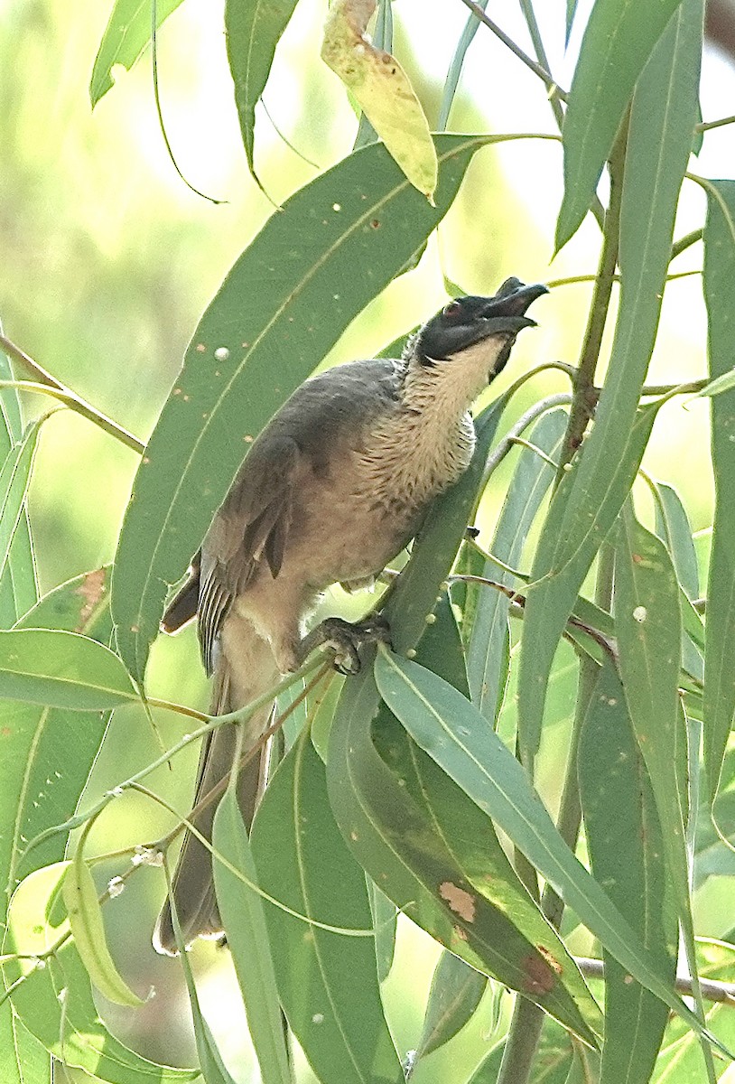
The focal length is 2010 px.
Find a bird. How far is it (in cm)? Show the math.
Position in the image: (326, 537)
Edges: (153, 939), (506, 283)
Span in pixels = √((506 - 153)² + (939 - 283)²) = 745 px
Real span ≈ 31.1 cm
Depth = focal length × real span / span in pixels = 2010 × 31.1 / 745 = 83.9 cm
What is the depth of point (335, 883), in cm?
68.1
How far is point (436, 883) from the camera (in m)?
0.604
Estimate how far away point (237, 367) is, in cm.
60.8
